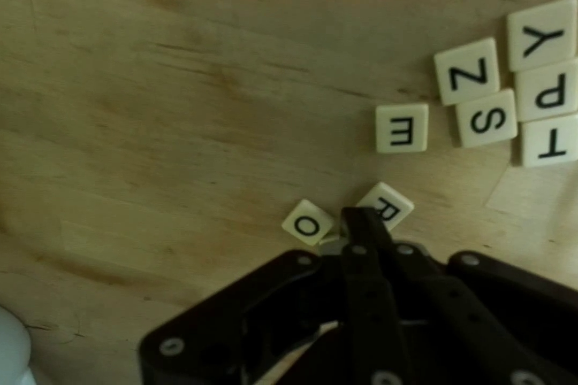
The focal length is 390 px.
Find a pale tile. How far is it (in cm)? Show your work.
Position in the image: (403, 118)
Endpoints: (375, 128), (427, 128)
Size in pixels = 427 - 375 = 52 px
Real size ≈ 1.9 cm
Distance = focal length · real size / size in pixels = 390 · 1.9 / 52 = 14.2 cm
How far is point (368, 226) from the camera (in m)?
0.15
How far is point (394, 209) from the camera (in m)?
0.17
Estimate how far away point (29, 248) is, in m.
0.23
